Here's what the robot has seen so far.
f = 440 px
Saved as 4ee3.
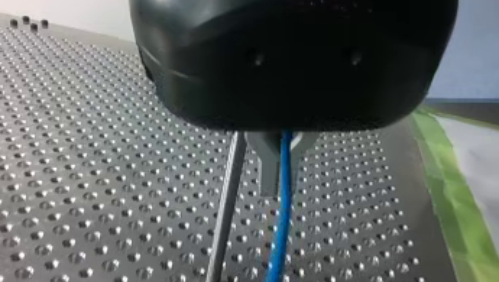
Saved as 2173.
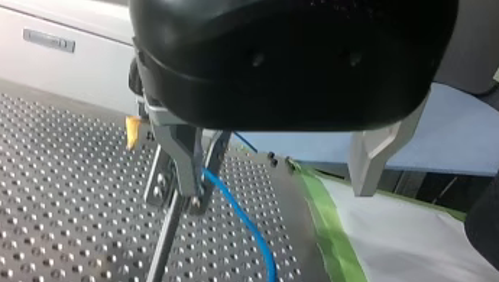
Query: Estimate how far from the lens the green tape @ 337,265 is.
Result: 43.0 centimeters
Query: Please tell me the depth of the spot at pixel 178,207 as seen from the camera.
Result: 21.8 centimeters
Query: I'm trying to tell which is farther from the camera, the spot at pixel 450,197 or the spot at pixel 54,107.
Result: The spot at pixel 450,197
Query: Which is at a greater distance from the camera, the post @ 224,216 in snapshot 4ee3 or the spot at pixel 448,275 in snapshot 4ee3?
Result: The spot at pixel 448,275 in snapshot 4ee3
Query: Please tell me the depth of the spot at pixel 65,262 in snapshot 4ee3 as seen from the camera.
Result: 24.5 centimeters
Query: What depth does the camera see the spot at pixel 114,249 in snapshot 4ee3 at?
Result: 26.2 centimeters
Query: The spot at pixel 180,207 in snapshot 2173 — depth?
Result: 21.9 centimeters
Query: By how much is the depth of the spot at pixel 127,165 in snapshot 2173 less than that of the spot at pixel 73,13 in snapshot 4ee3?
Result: 63.1 centimeters
